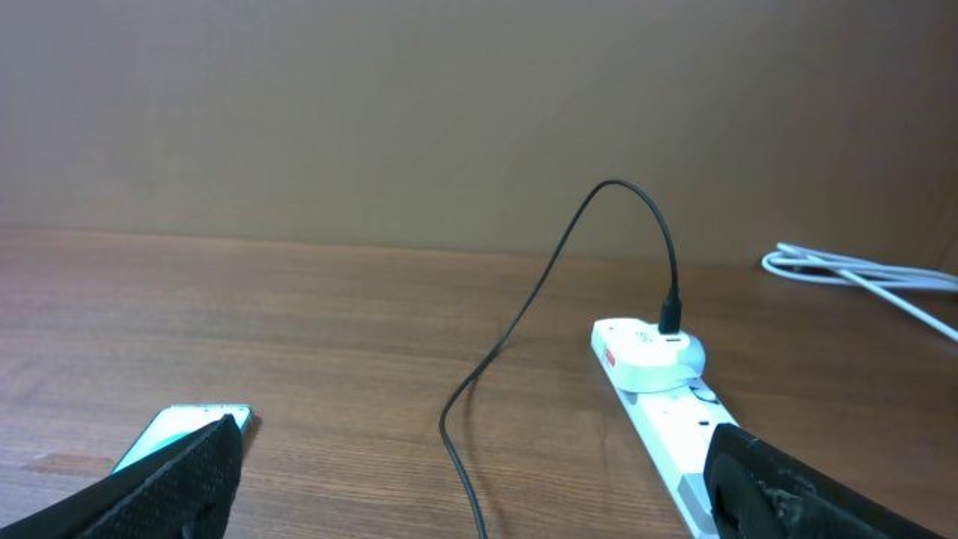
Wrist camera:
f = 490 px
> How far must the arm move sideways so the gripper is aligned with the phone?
8.3 inches to the left
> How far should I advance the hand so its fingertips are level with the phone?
approximately 7.7 inches
